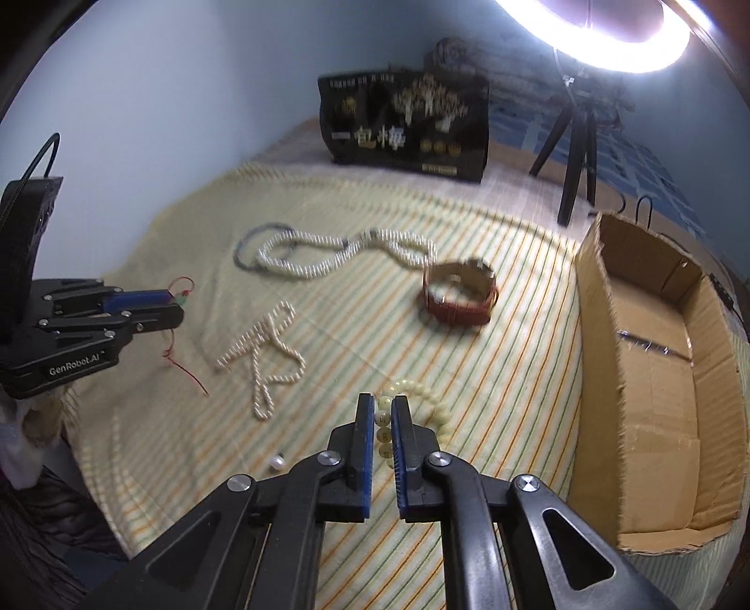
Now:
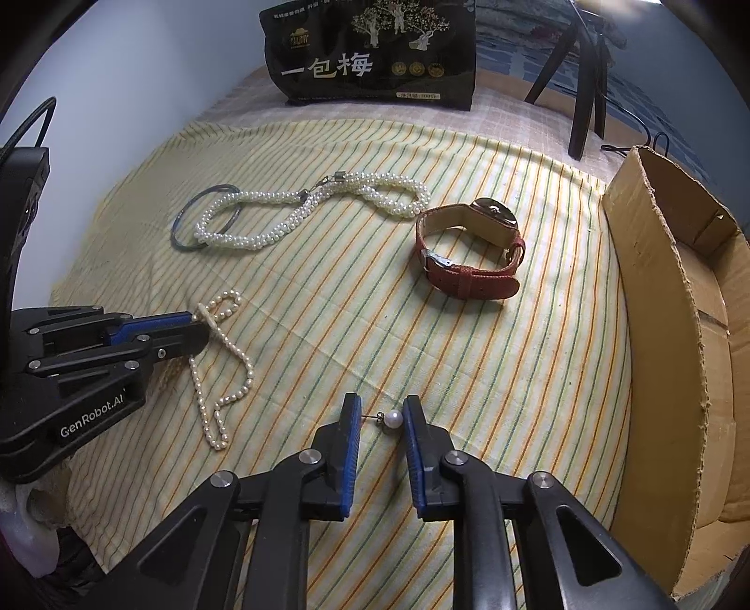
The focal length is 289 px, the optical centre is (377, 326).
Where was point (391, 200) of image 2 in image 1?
[409, 254]
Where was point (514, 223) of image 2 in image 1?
[493, 276]
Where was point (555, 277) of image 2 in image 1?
[523, 315]
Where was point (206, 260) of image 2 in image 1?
[265, 279]
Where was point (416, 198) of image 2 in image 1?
[427, 254]
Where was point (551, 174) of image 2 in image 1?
[534, 239]
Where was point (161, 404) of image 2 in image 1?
[216, 378]
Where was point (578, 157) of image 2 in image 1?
[565, 224]
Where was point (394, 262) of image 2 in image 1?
[407, 298]
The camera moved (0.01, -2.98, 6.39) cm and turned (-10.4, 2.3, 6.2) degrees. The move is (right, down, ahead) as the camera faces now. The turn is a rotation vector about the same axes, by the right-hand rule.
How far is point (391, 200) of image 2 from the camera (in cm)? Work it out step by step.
Same point in image 1: (409, 254)
Lens distortion: too large to triangulate
Estimated depth: about 17.3 cm
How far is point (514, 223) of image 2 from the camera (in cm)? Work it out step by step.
Same point in image 1: (493, 276)
Lens distortion: too large to triangulate
Estimated depth: about 13.6 cm
